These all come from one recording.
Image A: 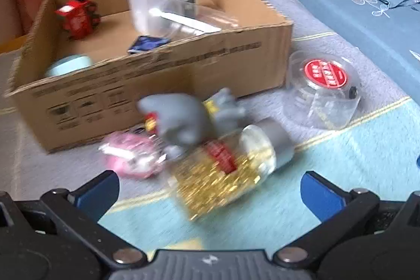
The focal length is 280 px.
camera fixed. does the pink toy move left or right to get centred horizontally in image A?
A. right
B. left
A.
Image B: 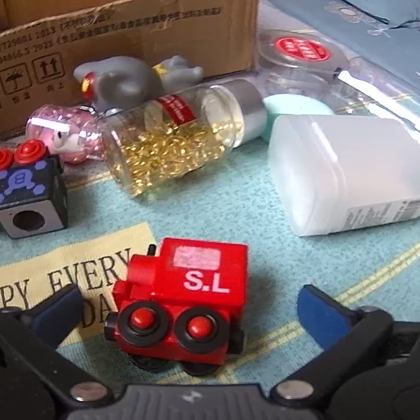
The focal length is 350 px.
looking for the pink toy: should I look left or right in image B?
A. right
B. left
B.
